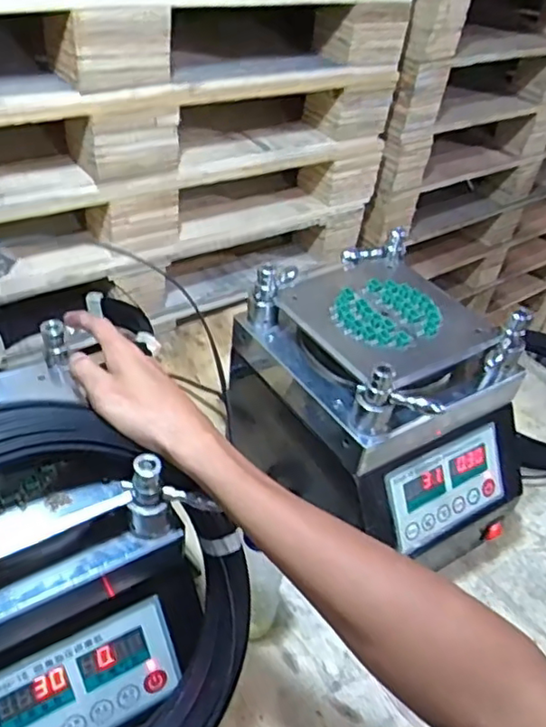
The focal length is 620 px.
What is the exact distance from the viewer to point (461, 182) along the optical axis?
1.421 metres

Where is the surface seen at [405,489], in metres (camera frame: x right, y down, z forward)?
(0.128, 0.125, 0.600)

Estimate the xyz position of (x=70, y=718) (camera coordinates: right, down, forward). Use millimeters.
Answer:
(-151, 264, 432)

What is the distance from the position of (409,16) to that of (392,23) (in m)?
0.040

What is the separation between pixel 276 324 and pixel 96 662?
36.6 cm

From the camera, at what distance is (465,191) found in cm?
146.3

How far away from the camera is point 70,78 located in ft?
2.758

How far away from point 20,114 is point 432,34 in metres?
0.727

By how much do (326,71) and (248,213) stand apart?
11.07 inches

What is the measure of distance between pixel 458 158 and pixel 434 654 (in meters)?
1.212

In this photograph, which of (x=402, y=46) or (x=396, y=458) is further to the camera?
(x=402, y=46)

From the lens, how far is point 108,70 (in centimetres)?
85.1

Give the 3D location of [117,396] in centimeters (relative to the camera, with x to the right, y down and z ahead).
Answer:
(-10.8, 2.3, 42.4)

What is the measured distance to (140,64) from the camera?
87.2 cm

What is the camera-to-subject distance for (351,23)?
1.044 m

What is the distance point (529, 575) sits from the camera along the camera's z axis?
2.424 feet

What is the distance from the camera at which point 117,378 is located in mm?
434

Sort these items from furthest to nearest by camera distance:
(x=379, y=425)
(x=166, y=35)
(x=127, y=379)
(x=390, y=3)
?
(x=390, y=3) > (x=166, y=35) > (x=379, y=425) > (x=127, y=379)

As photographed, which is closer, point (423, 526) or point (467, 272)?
point (423, 526)

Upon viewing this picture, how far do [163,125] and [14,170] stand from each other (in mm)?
223

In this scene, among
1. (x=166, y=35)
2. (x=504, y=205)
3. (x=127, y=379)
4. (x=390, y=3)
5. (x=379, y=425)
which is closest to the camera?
(x=127, y=379)

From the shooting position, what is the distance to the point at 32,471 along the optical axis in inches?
16.73

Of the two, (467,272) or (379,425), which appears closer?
(379,425)
